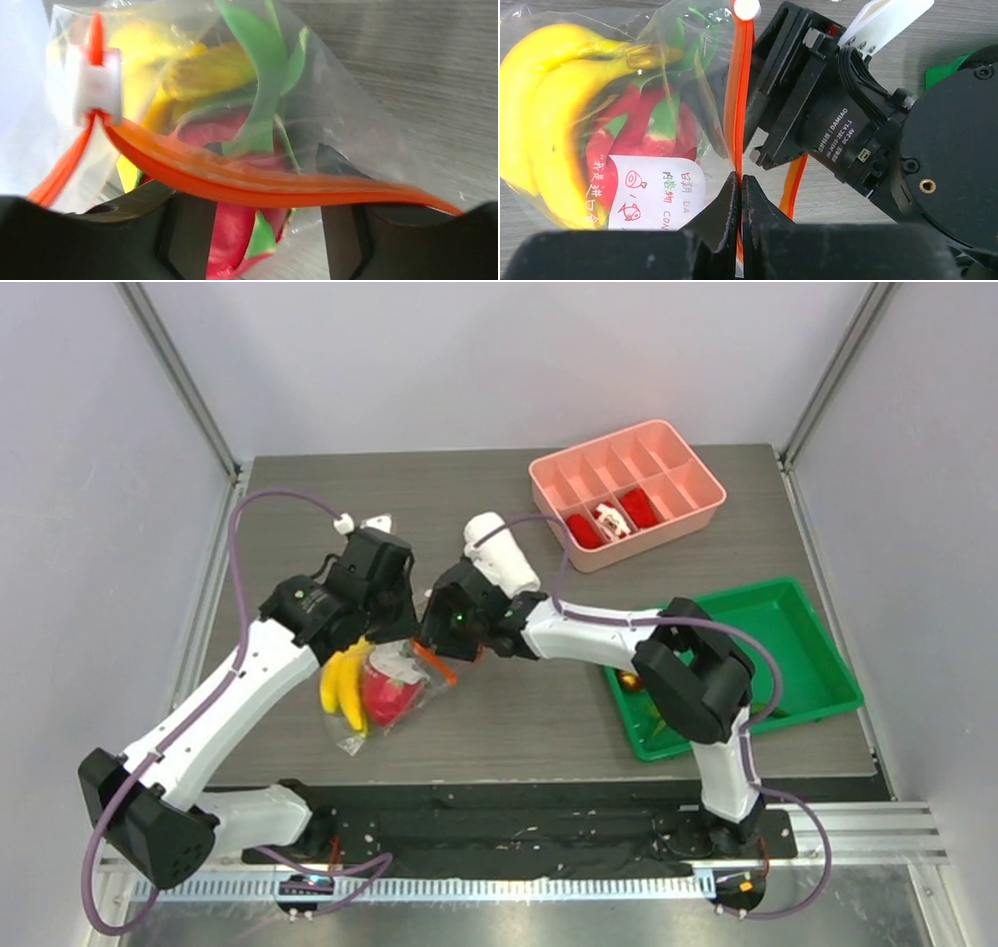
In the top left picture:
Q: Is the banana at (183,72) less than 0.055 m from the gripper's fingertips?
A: no
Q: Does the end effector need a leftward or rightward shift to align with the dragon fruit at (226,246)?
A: left
